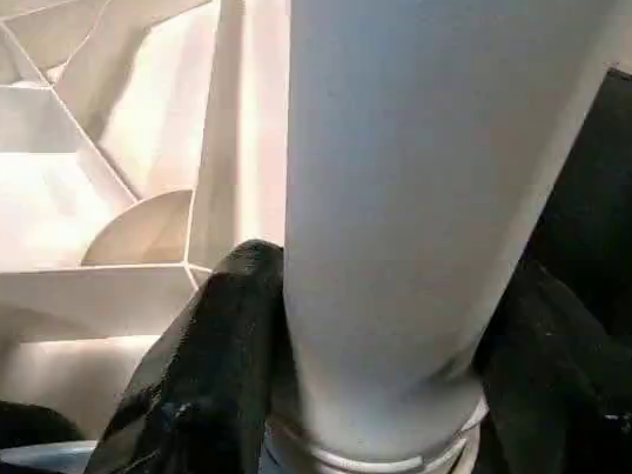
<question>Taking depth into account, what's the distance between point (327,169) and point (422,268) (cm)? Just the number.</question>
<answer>2</answer>
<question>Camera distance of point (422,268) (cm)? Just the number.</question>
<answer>6</answer>
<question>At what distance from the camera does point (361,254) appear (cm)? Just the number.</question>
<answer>6</answer>
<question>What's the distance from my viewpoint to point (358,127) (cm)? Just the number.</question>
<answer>5</answer>
